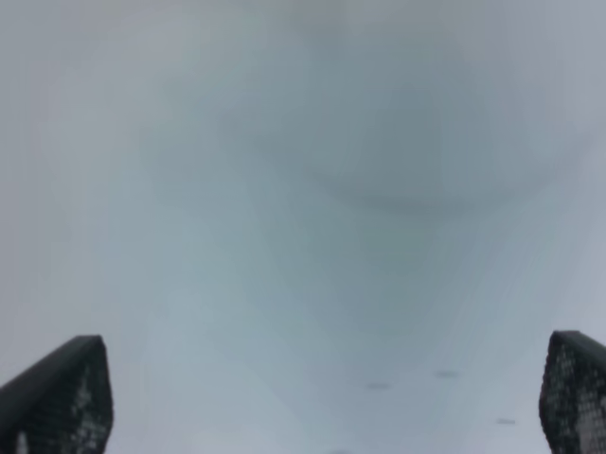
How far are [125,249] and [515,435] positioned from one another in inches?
7.22

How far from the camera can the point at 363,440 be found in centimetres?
25.0

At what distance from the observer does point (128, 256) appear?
24.1 cm

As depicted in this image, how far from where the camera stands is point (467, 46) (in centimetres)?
23.2

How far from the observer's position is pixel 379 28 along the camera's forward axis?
231 mm

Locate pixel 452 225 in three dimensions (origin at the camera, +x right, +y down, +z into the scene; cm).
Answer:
(6.1, -0.1, 24.0)

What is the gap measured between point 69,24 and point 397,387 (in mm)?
200

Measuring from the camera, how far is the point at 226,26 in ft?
0.756

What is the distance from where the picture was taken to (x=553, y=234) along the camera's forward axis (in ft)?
0.787

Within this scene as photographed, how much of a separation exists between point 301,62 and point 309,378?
13.2 centimetres

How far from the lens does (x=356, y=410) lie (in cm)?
24.8

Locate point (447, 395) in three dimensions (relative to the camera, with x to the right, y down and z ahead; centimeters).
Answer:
(6.1, 7.2, 24.8)

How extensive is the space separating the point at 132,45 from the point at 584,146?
0.186m

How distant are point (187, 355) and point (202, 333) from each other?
0.038ft

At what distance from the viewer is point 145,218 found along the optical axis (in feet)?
0.784

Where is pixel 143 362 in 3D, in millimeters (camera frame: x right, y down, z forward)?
(-68, 57, 246)

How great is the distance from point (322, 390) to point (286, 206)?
0.080m

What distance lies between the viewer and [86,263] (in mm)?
241
